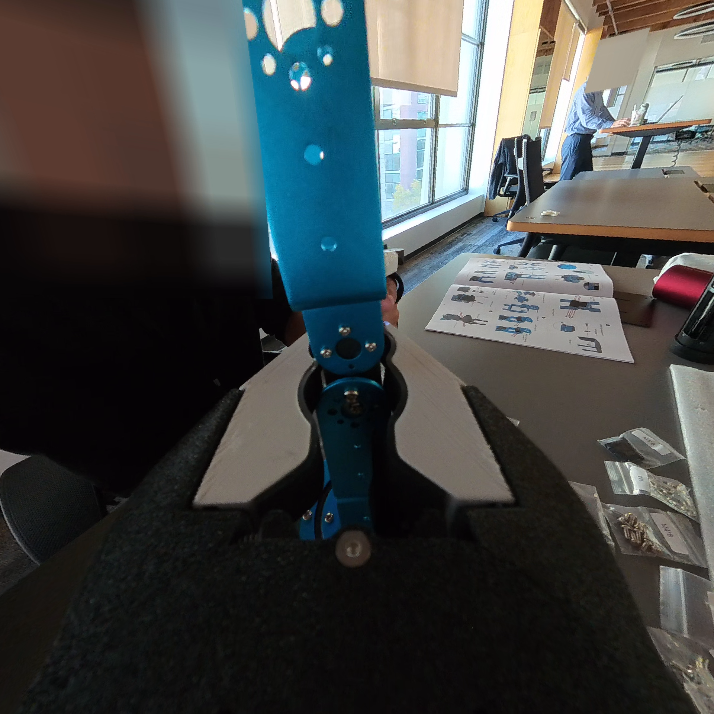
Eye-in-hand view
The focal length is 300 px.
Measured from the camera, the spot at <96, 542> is 0.267 meters away.
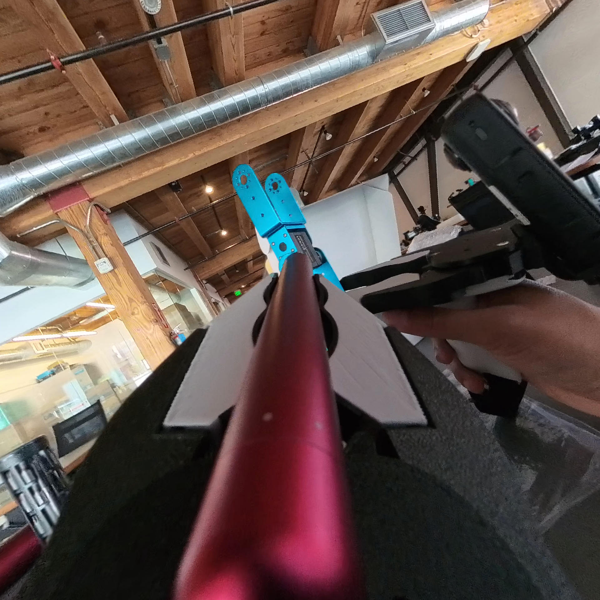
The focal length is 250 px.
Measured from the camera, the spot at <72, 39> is 1.683 meters away.
